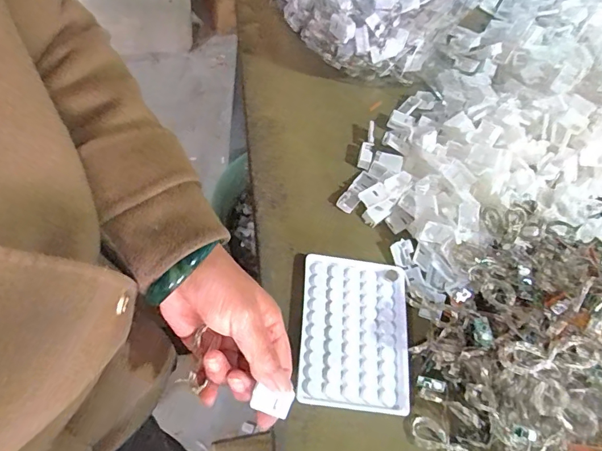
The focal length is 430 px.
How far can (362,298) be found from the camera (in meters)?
0.397

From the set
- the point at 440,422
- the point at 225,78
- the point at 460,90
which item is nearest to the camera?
the point at 440,422

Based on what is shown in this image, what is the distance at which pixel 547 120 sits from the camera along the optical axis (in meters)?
0.476

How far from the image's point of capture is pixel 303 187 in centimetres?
44.8

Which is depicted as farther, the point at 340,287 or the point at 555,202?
the point at 555,202

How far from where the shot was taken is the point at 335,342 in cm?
37.4

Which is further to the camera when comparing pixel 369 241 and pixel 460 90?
pixel 460 90

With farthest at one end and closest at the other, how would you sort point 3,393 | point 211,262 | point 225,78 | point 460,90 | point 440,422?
point 225,78 → point 460,90 → point 440,422 → point 211,262 → point 3,393

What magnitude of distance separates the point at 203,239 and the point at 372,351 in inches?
7.35

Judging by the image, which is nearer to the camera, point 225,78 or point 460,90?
point 460,90

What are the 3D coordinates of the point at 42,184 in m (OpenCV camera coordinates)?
(-0.152, -0.024, 0.240)

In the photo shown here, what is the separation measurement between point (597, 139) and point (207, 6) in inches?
49.50

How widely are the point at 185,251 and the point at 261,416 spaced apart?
0.408 feet

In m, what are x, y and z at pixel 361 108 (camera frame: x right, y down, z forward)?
(0.069, -0.136, 0.503)

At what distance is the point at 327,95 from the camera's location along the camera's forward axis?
504 mm

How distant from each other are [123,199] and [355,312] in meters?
0.222

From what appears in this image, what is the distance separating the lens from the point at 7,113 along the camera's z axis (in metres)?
0.209

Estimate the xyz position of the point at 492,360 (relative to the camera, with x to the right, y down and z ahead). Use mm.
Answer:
(149, 106, 349)

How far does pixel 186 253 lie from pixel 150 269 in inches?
1.06

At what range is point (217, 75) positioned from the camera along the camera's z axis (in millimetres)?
1460

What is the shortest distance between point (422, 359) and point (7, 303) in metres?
0.326

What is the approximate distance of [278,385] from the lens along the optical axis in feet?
0.937

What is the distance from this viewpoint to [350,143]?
0.481 m
